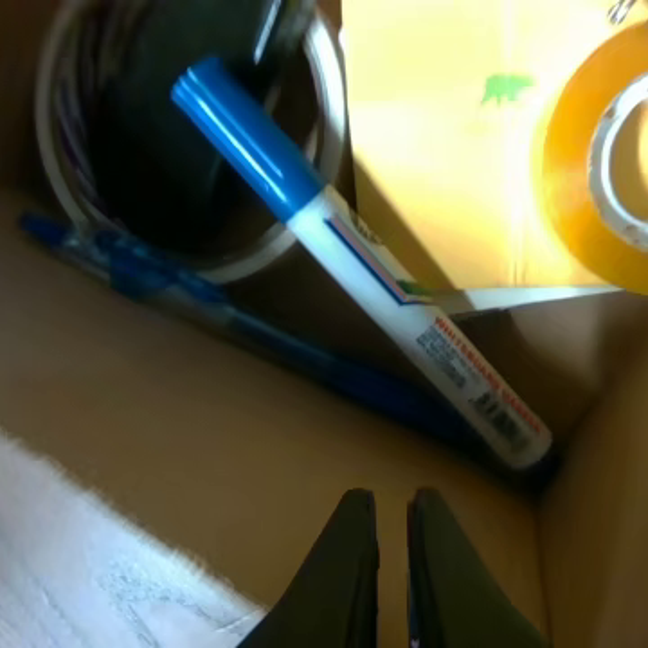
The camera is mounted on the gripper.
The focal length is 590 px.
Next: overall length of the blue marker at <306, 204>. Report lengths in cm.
~13.2 centimetres
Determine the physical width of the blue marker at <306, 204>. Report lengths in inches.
~0.6 inches
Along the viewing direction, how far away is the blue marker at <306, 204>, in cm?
~13.6 centimetres
